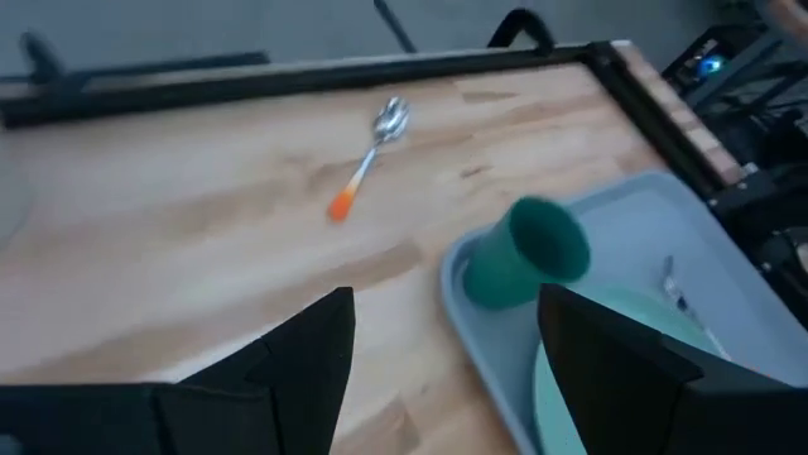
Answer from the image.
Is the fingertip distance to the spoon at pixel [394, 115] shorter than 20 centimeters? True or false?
false
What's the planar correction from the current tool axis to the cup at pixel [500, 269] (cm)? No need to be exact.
6 centimeters to the right, 9 centimeters down
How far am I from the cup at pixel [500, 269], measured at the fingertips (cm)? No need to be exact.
23 centimeters
